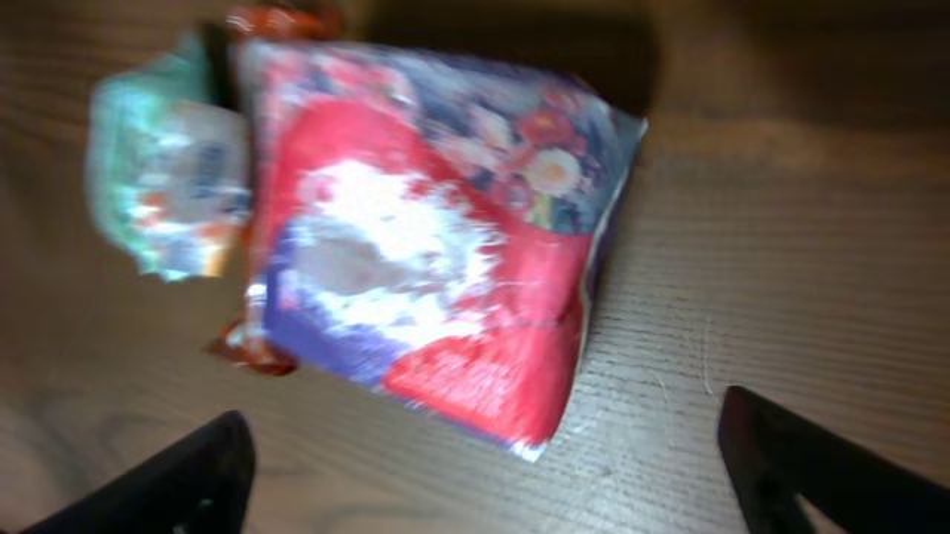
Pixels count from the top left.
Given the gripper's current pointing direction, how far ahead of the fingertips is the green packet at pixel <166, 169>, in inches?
~3.9 inches

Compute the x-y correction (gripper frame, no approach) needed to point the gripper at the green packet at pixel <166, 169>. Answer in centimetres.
left: 11.1 centimetres and up: 3.0 centimetres

